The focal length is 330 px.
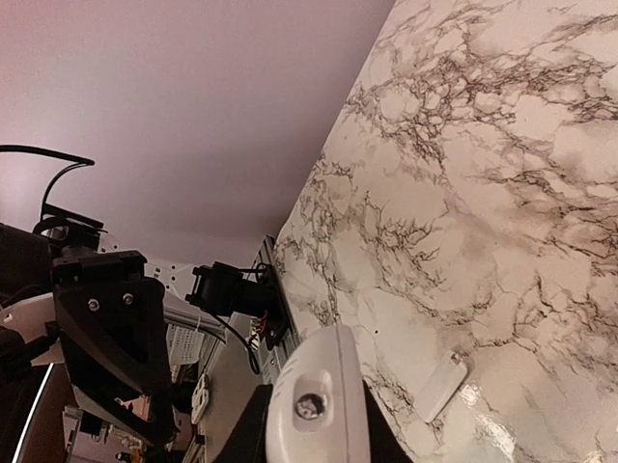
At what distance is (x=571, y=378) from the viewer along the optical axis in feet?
0.45

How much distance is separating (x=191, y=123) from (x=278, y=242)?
311 mm

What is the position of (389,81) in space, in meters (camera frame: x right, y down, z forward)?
(0.139, -0.232, 0.476)

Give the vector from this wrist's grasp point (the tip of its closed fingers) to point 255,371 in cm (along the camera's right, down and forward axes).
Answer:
(-8.4, 20.3, 45.9)

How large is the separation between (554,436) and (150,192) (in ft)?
2.50

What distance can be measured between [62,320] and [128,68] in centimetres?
61.9

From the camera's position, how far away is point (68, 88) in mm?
547

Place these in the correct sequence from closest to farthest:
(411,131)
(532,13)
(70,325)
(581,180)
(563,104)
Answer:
(70,325), (581,180), (563,104), (532,13), (411,131)

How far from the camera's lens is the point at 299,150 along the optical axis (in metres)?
0.72

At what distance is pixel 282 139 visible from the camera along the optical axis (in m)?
0.70

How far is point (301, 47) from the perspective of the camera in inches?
24.93

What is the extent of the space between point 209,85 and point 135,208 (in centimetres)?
31.7

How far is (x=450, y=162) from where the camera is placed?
0.993ft

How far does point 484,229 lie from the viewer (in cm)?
24.2

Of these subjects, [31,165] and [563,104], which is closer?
[563,104]

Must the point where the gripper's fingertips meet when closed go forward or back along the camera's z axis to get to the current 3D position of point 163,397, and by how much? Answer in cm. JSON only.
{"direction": "forward", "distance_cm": 6.5}

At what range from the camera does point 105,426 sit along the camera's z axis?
2445 mm

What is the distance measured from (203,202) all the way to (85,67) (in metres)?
0.41

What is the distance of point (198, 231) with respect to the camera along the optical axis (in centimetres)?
74.4

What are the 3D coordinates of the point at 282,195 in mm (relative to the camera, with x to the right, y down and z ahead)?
(-43, -77, 750)

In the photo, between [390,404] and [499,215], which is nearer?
[499,215]

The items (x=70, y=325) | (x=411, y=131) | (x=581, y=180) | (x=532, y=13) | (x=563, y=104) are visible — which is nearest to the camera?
(x=70, y=325)

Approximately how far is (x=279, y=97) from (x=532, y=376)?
654 millimetres

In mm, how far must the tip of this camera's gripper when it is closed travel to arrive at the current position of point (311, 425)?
46

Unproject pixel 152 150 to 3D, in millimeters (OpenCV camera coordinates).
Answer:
(-318, -167, 648)

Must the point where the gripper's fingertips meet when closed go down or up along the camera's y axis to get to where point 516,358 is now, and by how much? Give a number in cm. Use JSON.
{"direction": "down", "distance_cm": 3.4}

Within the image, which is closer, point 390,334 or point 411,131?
point 390,334
